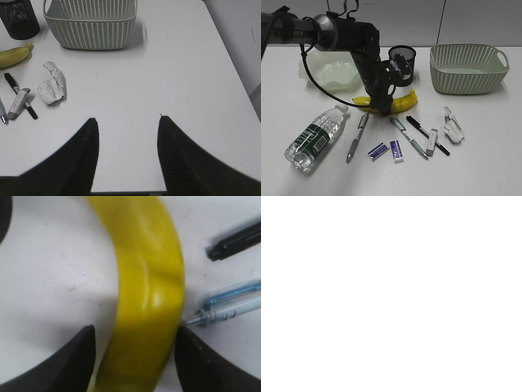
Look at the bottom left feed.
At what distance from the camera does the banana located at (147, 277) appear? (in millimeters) Roughly 99mm from the viewpoint.
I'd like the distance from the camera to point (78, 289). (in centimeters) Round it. Close to 13cm.
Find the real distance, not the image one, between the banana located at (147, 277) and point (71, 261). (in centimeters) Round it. Looks like 6cm.
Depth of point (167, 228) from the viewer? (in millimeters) Looks like 100mm.
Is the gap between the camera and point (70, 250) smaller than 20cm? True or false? True.
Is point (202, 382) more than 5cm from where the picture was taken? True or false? True.
